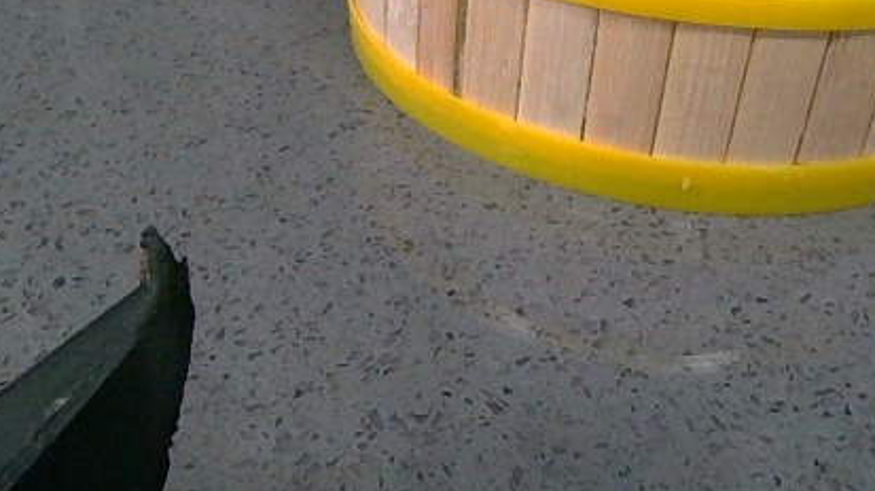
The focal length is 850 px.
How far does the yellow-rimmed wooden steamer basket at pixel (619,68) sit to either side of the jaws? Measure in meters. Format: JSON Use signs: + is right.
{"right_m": 0.029}
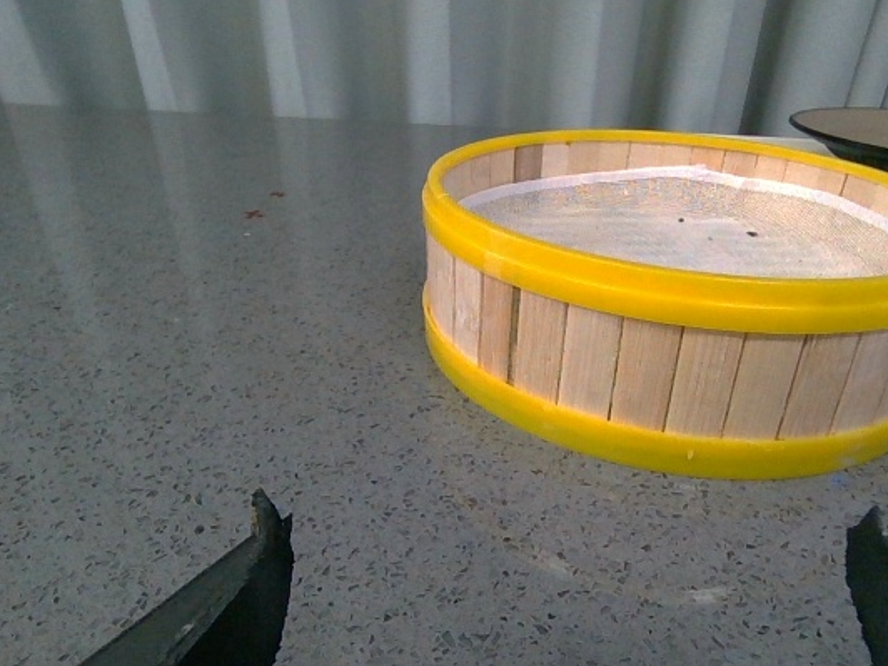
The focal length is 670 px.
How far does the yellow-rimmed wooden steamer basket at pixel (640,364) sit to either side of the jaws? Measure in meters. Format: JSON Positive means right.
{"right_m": 0.032}
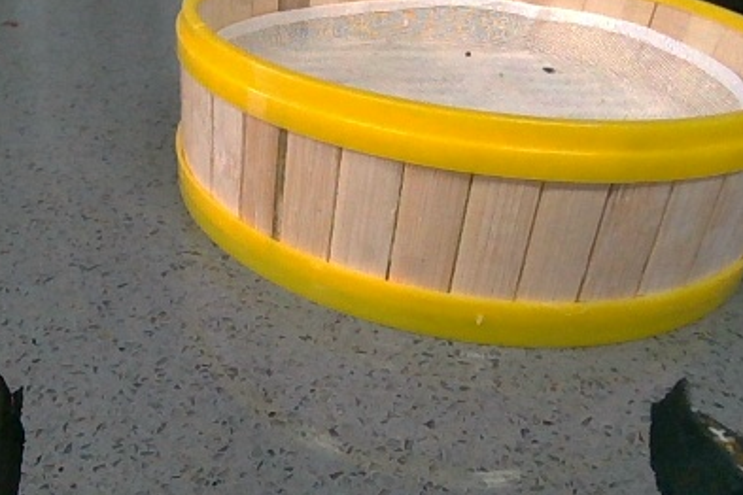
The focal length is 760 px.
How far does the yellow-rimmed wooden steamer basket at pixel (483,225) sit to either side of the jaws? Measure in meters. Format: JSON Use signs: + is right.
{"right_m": 0.049}
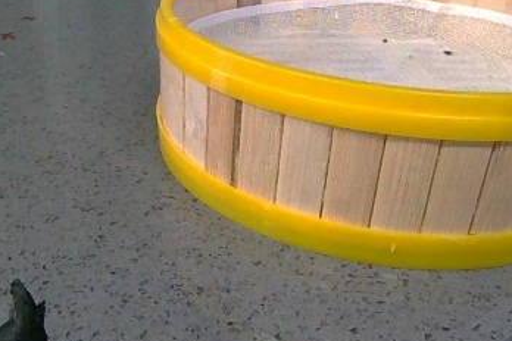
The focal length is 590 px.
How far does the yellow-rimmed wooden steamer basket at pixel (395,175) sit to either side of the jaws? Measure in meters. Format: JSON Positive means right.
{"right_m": 0.046}
